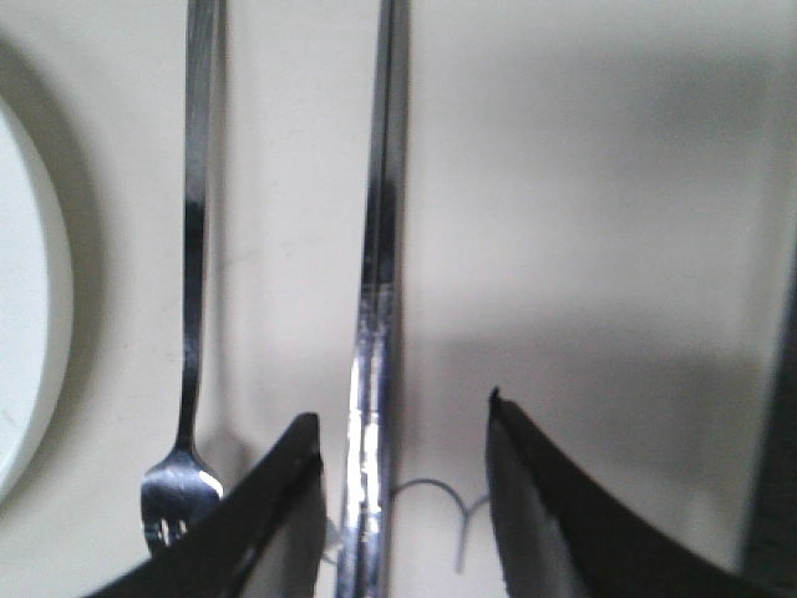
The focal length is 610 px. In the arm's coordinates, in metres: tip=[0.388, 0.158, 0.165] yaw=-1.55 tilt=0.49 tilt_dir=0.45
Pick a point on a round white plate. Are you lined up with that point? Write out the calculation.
Round white plate: pixel (23, 302)
Spot straight below the gripper: (446, 419)
Gap right in the picture ≈ -0.124 m
Gap up in the picture ≈ 0.035 m
Picture right, in the arm's axes = (cos(yaw), sin(yaw)) = (cos(-1.55), sin(-1.55)) = (0.021, -1.000)
Picture up, in the arm's axes = (-sin(yaw), cos(yaw)) = (1.000, 0.021)
Move = gap right · picture right + gap up · picture up = -0.124 · (0.021, -1.000) + 0.035 · (1.000, 0.021) = (0.032, 0.125) m
New position = tip + move = (0.388, 0.158) + (0.032, 0.125) = (0.420, 0.283) m
Distance to move = √(0.032² + 0.125²) = 0.129 m
Lined up (within 0.02 m)? 0.129 ≥ 0.02, so no
